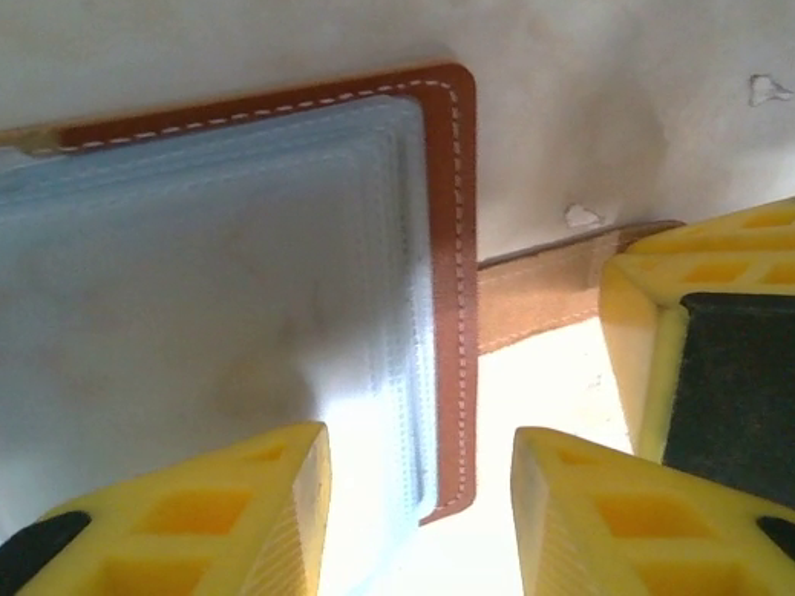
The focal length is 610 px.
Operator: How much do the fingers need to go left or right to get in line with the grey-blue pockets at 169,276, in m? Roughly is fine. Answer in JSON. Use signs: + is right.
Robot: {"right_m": -0.03}
